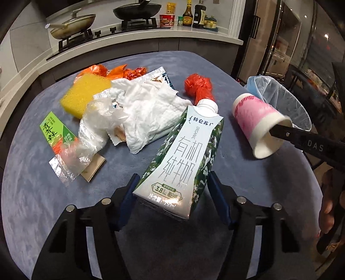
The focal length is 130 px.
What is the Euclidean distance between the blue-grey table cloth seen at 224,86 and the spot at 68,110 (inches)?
~12.4 in
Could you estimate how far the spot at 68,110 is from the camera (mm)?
~151 mm
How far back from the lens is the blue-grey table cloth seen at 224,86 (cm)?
~27.4 cm
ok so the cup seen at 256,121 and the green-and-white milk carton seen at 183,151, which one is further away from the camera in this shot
the cup
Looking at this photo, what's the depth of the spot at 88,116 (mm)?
~121 mm
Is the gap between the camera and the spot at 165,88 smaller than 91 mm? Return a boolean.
false
